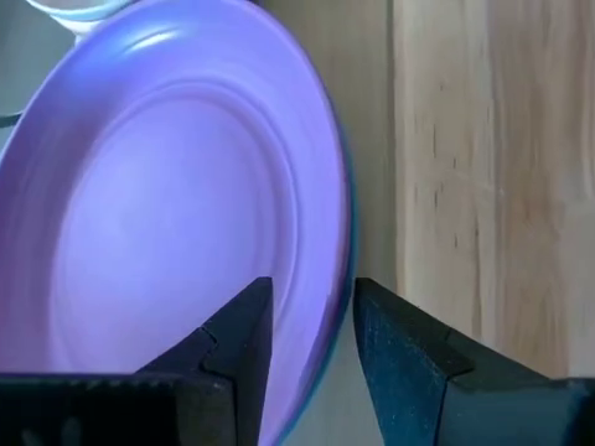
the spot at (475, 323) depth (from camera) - 25.3 centimeters
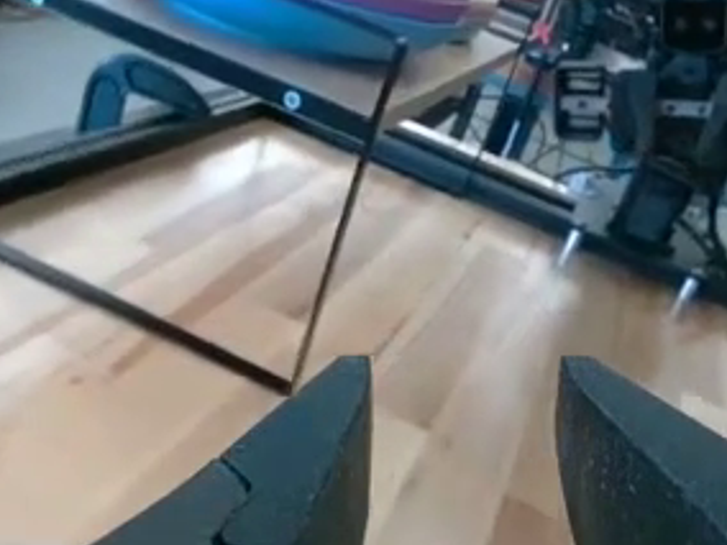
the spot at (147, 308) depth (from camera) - 43.8 centimeters
